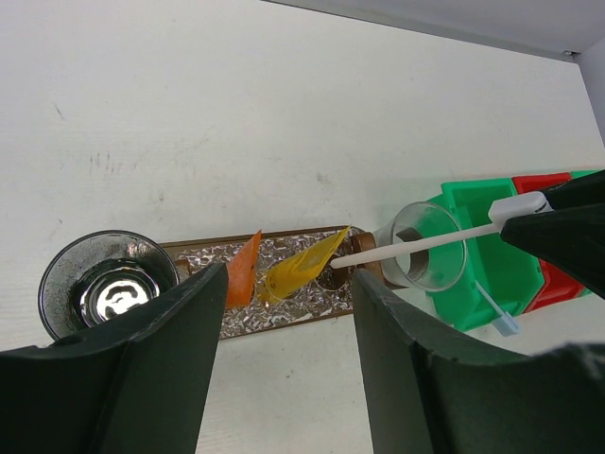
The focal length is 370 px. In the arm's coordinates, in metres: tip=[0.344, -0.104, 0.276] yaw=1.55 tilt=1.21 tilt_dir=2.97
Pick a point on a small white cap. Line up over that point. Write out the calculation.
Small white cap: pixel (532, 202)
Going straight down, the gripper lands at: (244, 296)
Gap right in the image ~ 0.121 m
Gap up in the image ~ 0.042 m
Image right, in the arm's axes = (cos(yaw), sin(yaw)) = (cos(1.55), sin(1.55)) = (0.021, 1.000)
Image up, in the arm's axes = (-sin(yaw), cos(yaw)) = (-1.000, 0.021)
Move = gap right * image right + gap up * image up = 0.121 * (0.021, 1.000) + 0.042 * (-1.000, 0.021) = (-0.039, 0.122) m
Target = tip + move = (0.344, -0.104) + (-0.039, 0.122) = (0.305, 0.018) m
Length of the move = sqrt((-0.039)**2 + 0.122**2) = 0.128 m
Already lined up (within 0.02 m)? 0.128 >= 0.02, so no
